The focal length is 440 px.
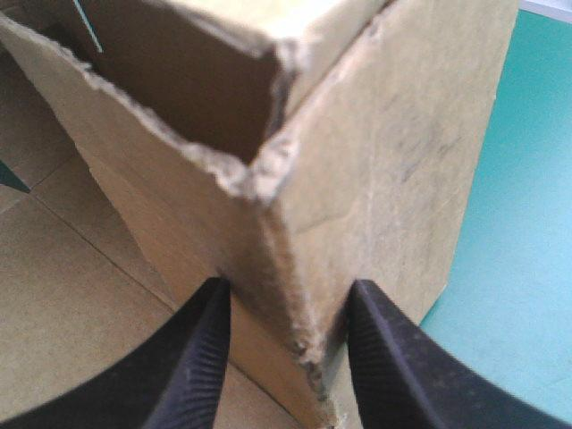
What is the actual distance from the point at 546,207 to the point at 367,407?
0.752ft

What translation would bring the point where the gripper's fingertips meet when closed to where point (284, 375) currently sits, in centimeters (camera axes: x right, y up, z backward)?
(-0.2, -3.1, -3.1)

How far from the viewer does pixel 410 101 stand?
0.097 m

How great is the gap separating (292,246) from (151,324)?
19.5 cm

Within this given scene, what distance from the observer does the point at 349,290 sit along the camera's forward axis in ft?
0.376

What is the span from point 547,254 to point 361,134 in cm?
22.0

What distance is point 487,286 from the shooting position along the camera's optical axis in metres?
0.244

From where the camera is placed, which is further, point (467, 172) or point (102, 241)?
point (102, 241)

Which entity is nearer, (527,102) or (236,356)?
(236,356)

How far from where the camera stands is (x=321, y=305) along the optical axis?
0.102m

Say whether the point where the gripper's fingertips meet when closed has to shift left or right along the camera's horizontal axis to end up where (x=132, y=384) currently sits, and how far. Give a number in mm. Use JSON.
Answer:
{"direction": "left", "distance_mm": 25}

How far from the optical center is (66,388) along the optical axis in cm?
23.0

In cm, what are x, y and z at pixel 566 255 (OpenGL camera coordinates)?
(15.9, -3.5, -25.2)

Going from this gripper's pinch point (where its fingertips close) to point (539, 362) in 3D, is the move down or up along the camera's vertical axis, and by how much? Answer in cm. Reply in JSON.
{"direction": "down", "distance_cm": 4.9}

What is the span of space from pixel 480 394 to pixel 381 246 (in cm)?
5.4

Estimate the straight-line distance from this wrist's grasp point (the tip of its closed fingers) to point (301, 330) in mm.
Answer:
19

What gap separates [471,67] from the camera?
0.393 ft

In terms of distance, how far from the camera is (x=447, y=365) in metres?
0.079

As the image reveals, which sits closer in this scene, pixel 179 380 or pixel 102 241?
pixel 179 380

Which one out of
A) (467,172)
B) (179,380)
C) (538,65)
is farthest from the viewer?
(538,65)

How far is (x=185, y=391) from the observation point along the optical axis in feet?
0.241

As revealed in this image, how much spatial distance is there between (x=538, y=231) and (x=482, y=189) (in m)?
0.042

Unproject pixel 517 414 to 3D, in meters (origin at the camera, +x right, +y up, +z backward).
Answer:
(0.033, -0.031, -0.063)

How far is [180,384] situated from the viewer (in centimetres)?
7.1

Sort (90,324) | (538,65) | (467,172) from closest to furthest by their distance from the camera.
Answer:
(467,172)
(90,324)
(538,65)

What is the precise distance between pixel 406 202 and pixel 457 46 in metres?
0.042

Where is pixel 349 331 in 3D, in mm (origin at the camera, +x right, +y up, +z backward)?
(17, -37, -120)
